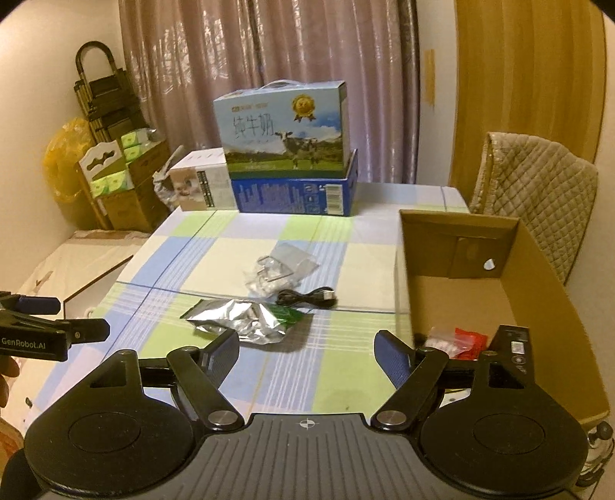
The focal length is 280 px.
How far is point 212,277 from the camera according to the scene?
1.740 feet

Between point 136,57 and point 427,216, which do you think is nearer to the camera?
point 427,216

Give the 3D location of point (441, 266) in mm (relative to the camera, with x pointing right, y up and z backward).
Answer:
(226, 1, -449)

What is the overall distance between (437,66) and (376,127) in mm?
671

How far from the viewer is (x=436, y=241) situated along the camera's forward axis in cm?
42.0

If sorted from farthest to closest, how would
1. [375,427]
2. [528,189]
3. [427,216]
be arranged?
[528,189] > [427,216] > [375,427]

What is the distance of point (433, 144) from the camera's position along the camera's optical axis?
3.056 ft

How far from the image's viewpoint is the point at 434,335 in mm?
324

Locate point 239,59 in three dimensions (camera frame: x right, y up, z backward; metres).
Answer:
(-0.376, 1.159, -1.277)

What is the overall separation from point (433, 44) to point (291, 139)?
72.5 cm

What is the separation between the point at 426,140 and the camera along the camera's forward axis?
3.637ft

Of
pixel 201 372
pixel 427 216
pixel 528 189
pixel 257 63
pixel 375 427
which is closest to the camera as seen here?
pixel 375 427

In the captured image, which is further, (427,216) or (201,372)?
(427,216)

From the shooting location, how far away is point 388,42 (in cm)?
103.5

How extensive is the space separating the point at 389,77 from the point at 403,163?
48.4 cm

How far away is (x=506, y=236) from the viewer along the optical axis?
0.383 m

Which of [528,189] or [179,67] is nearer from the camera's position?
[528,189]

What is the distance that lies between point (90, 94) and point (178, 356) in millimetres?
2060

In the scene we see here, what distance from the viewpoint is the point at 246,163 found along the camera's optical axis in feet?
1.999

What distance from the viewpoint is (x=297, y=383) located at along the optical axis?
0.352 metres

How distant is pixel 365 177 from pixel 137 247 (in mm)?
1257

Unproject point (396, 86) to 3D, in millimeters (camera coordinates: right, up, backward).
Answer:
(441, 893, -1175)

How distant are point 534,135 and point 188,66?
1779 mm
